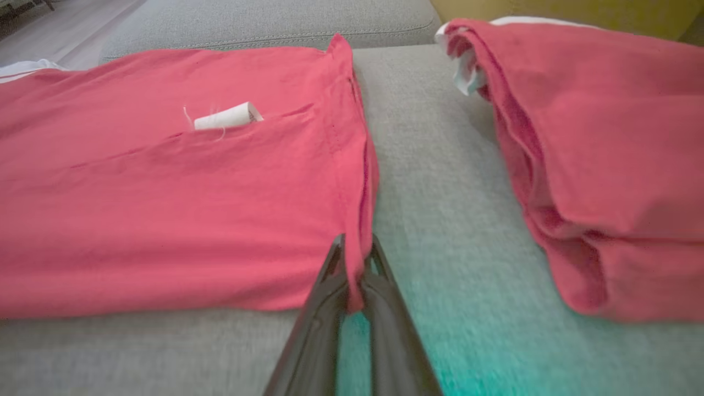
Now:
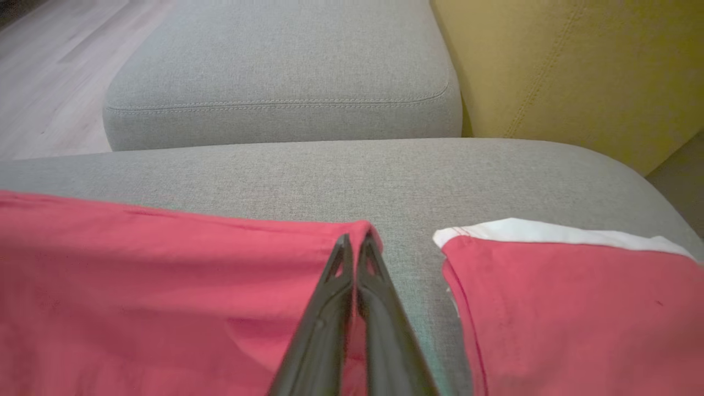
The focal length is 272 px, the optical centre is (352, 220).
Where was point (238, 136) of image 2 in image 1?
hidden
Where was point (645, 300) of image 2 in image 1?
[638, 41]
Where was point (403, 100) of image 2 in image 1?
[392, 30]
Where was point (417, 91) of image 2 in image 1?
[404, 22]
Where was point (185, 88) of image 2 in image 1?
[181, 32]
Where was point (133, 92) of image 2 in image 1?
[130, 41]
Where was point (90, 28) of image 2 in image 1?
[78, 40]
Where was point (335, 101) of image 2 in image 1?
[327, 33]
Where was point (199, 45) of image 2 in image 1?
out of view
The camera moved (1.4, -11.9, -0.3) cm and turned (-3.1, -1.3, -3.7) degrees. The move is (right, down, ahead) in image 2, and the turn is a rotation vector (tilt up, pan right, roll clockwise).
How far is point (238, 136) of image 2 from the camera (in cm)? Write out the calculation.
Match in image 1: hidden, so can't triangulate
Depth ≈ 37.2 cm
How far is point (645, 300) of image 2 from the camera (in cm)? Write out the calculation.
Match in image 1: (638, 41)
Lens distortion: too large to triangulate
Depth ≈ 11.5 cm
